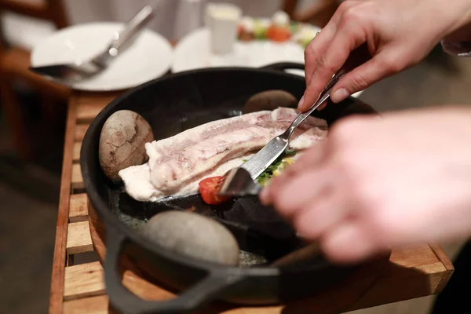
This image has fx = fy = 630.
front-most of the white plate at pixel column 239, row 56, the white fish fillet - The white fish fillet
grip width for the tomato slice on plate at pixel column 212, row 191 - 2.7 centimetres
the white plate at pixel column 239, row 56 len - 27.1 centimetres
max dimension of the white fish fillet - 21.2 centimetres
